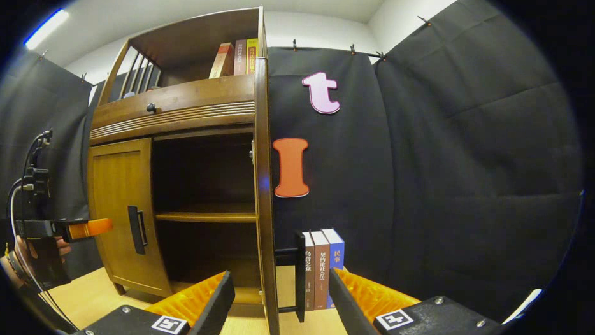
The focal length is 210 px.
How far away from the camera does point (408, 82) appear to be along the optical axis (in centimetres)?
94.6

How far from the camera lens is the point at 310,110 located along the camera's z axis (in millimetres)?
1040

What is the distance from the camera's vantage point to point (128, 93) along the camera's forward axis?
52.1 cm

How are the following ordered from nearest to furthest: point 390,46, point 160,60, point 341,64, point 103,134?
point 103,134, point 160,60, point 341,64, point 390,46

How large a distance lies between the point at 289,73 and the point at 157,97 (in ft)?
2.67

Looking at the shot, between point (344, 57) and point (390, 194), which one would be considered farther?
point (344, 57)

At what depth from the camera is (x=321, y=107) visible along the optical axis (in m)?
1.05

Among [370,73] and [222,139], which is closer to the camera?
[222,139]

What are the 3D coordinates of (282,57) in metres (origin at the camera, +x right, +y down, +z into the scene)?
(-0.069, -0.774, 1.084)

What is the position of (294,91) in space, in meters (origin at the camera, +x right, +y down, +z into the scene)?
(-0.006, -0.470, 1.040)

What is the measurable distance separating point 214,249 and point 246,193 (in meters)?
0.33

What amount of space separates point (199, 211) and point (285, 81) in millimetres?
886

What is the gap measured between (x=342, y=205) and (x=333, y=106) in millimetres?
599

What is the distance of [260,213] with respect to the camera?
0.522 feet

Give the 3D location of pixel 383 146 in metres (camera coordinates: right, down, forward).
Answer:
(0.483, -0.134, 1.062)

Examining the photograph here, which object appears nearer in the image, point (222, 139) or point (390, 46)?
point (222, 139)

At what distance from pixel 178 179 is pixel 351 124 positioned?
907 millimetres

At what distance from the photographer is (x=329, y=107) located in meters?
1.06

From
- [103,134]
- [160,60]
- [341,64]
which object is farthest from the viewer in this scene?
[341,64]

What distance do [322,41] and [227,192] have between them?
1816 millimetres

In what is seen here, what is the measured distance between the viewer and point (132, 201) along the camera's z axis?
405 millimetres

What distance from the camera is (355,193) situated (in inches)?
40.12

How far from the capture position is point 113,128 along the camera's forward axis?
403mm
